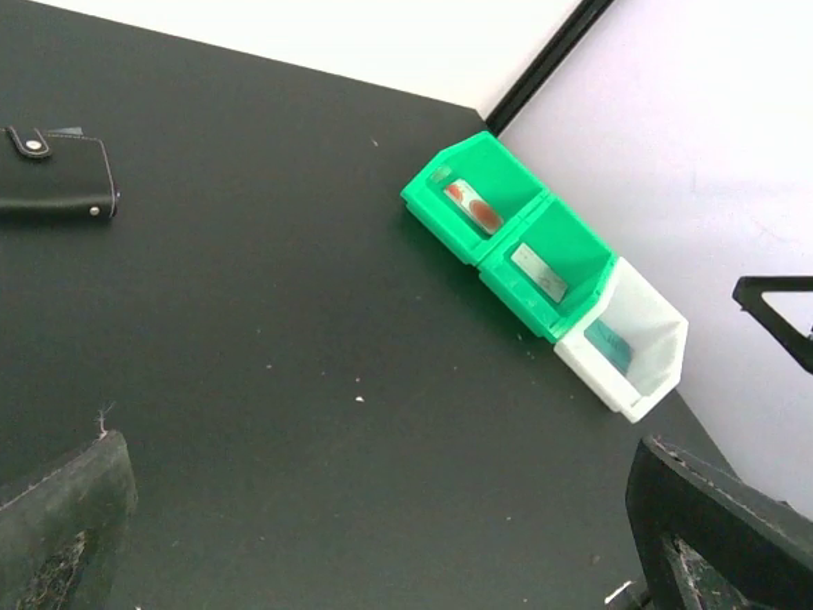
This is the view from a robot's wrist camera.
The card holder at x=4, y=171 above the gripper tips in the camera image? Yes.
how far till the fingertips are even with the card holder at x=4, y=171 29.9 cm forward.
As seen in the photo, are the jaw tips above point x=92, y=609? Yes.
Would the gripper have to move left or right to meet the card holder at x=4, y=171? Left, no doubt.
